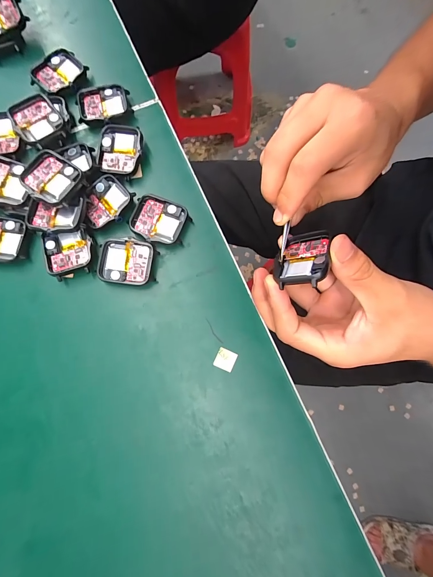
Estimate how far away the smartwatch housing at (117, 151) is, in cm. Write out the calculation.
Edges: (119, 124), (119, 175)
Physical size ≈ 4.4 cm
Apparent size = 175 − 124 = 51 px
Focal length ≈ 270 px
Distance from the camera = focal length × physical size ÷ apparent size = 270 × 4.4 ÷ 51 = 23.3 cm
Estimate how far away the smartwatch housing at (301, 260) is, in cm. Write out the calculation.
Edges: (316, 231), (315, 288)
Physical size ≈ 3.9 cm
Apparent size = √((316 − 315)² + (288 − 231)²) = 57 px
Distance from the camera = focal length × physical size ÷ apparent size = 270 × 3.9 ÷ 57 = 18.5 cm
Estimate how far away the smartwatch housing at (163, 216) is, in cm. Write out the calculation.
Edges: (134, 209), (181, 231)
Physical size ≈ 4.4 cm
Apparent size = √((181 − 134)² + (231 − 209)²) = 52 px
Distance from the camera = focal length × physical size ÷ apparent size = 270 × 4.4 ÷ 52 = 22.8 cm
